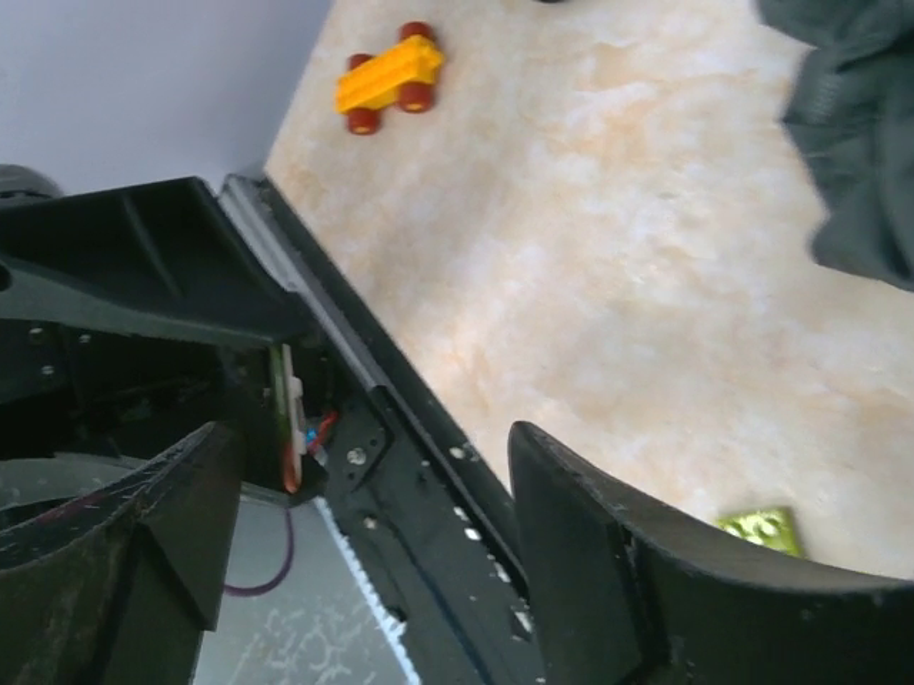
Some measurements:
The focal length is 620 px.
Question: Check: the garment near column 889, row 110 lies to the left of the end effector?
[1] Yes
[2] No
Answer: 2

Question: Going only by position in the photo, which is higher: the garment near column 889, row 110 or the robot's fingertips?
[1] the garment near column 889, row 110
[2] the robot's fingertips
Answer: 1

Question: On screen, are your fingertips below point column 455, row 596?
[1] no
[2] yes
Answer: 1

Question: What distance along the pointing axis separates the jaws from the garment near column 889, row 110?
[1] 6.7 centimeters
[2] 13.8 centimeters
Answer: 2

